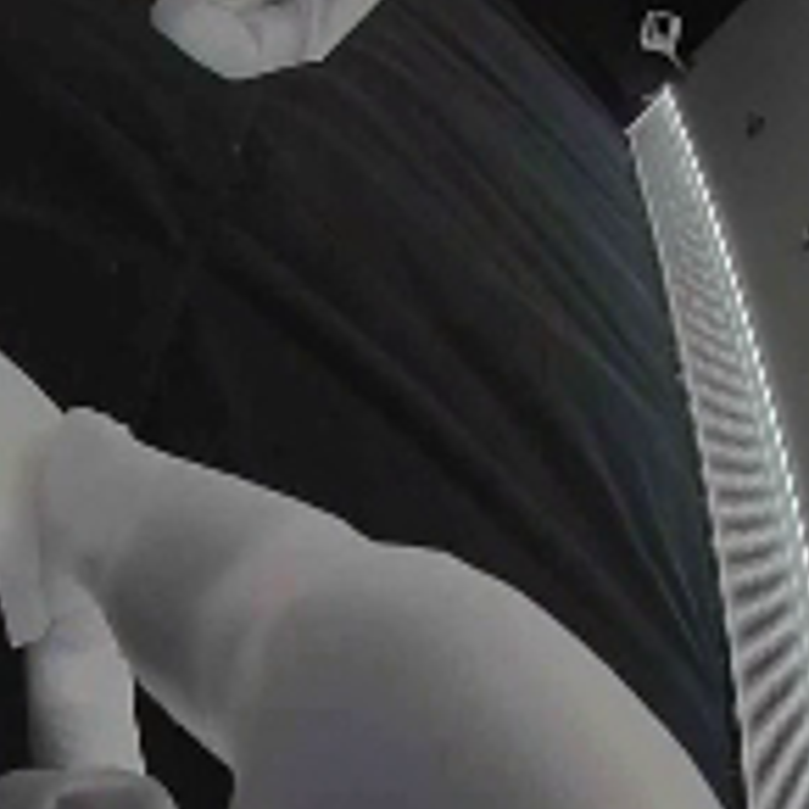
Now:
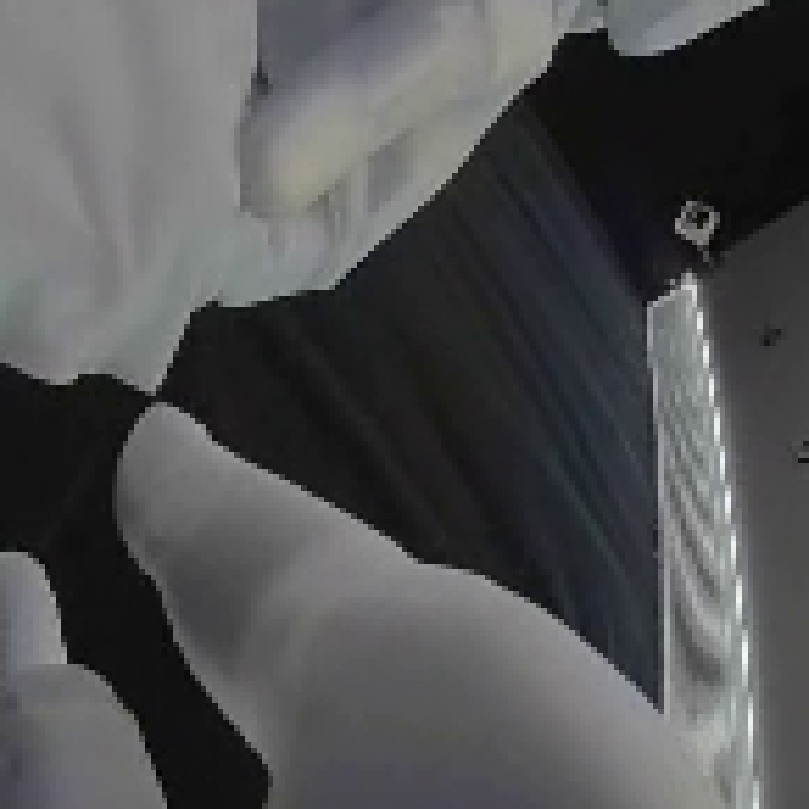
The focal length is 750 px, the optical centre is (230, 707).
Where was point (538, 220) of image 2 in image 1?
[500, 78]
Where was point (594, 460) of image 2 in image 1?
[600, 303]
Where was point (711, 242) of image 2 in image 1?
[678, 47]
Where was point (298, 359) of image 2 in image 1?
[289, 298]
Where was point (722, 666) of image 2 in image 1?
[763, 475]
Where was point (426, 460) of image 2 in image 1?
[433, 357]
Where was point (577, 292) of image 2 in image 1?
[554, 138]
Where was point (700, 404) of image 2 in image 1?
[696, 216]
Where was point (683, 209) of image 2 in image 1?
[644, 21]
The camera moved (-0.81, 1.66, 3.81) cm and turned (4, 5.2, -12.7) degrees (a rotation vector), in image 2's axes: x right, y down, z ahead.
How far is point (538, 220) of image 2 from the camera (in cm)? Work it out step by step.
Match in image 1: (500, 78)
Lens distortion: too large to triangulate
Estimated depth ~ 196.8 cm
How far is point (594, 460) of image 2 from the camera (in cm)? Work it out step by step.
Match in image 1: (600, 303)
Lens distortion: too large to triangulate
Estimated depth ~ 175.0 cm
